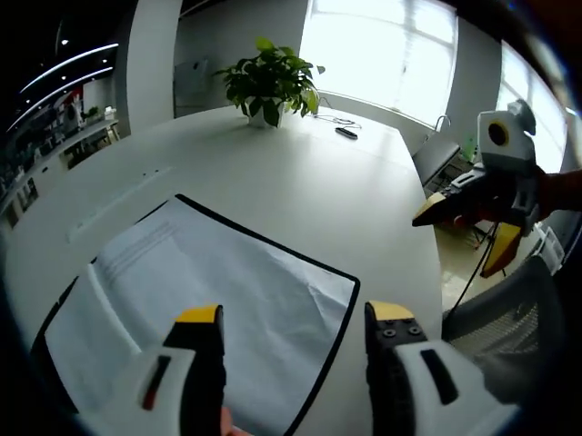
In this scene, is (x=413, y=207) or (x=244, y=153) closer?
(x=413, y=207)

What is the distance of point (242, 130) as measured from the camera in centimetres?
63.0

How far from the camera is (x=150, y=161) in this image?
1.297 feet

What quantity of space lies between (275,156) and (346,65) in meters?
2.073

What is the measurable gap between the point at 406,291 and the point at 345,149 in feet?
1.633

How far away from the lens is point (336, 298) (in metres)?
0.179

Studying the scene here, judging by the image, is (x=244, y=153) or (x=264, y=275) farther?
(x=244, y=153)

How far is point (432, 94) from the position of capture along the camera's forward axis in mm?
1379

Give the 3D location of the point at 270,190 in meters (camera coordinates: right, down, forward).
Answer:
(-0.041, -0.049, 0.338)

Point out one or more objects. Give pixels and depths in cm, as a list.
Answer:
- potted plant [268, 82]: 52.0 cm

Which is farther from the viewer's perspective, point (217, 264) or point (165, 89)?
point (165, 89)

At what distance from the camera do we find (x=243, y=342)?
13.6cm

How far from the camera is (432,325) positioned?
0.163 meters

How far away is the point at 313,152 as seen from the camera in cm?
51.8

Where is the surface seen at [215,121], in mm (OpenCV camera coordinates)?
(-353, -436, 734)

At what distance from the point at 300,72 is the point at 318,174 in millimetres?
460

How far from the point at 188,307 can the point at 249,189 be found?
0.229 m

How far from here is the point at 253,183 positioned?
1.140ft
